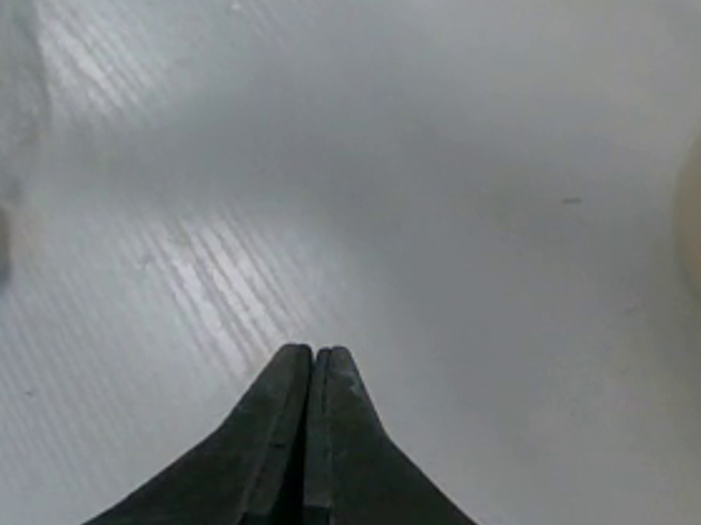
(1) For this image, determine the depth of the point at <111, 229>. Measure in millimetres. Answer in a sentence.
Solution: From the lens, the point at <111, 229> is about 365 millimetres away.
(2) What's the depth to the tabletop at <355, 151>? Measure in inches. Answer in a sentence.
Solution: Along the camera's viewing axis, the tabletop at <355, 151> is 14.8 inches out.
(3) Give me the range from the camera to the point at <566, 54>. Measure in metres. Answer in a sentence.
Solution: The distance between the lens and the point at <566, 54> is 0.390 metres.
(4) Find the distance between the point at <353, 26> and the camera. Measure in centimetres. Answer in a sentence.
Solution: The point at <353, 26> lies at roughly 39.0 centimetres from the camera.
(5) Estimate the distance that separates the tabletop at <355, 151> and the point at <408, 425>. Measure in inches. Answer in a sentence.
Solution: Between the tabletop at <355, 151> and the point at <408, 425>, the distance is 4.1 inches.
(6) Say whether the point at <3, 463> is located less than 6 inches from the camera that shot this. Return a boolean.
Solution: False
